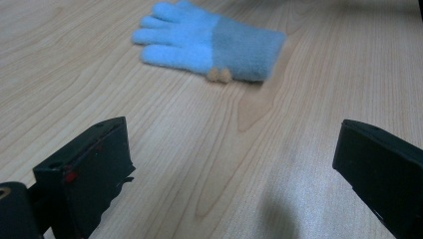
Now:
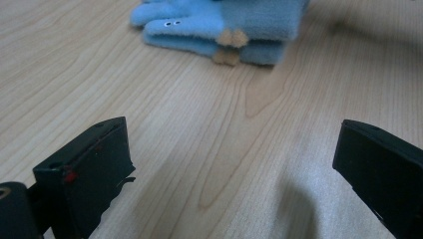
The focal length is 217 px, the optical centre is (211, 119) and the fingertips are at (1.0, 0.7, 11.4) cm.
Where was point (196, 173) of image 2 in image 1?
[192, 185]
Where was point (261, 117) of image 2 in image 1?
[253, 131]
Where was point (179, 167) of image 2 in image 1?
[176, 179]
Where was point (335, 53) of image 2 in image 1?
[319, 71]
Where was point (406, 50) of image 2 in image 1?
[383, 68]
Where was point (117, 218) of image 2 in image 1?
[118, 228]
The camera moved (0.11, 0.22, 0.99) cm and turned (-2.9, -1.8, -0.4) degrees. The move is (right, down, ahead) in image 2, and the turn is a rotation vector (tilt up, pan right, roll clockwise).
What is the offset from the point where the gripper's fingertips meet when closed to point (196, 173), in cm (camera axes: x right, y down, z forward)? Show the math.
In image 1: (192, 185)
Lens distortion: small
With the camera's turn undone = (192, 185) rotated by (2.9, 1.8, 0.4) degrees = (199, 173)
Shift in x = 199 − 196 = 3 px, too small to triangulate
Depth ≈ 11.0 cm
Right of the camera = (x − centre x) × depth ÷ focal length = (196 − 211) × 11.0 ÷ 217 = -0.8 cm
Down from the camera = (y − centre y) × depth ÷ focal length = (173 − 119) × 11.0 ÷ 217 = 2.7 cm
Offset = (right, down, depth) − fingertips = (-0.8, 2.7, 11.0) − (1.0, 0.7, 11.4) = (-1.8, 2.0, -0.4) cm
Would closing now pinch that exact spot? no
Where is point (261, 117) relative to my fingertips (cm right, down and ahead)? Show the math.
In image 1: (253, 131)
Lens distortion: small
With the camera's turn undone = (253, 131) rotated by (2.9, 1.8, 0.4) degrees = (260, 120)
Shift in y = 120 − 117 = 3 px, too small to triangulate
Depth ≈ 13.1 cm
Right of the camera = (x − centre x) × depth ÷ focal length = (261 − 211) × 13.1 ÷ 217 = 3.0 cm
Down from the camera = (y − centre y) × depth ÷ focal length = (117 − 119) × 13.1 ÷ 217 = -0.1 cm
Offset = (right, down, depth) − fingertips = (3.0, -0.1, 13.1) − (1.0, 0.7, 11.4) = (2.0, -0.8, 1.7) cm
Would closing now pinch that exact spot? no
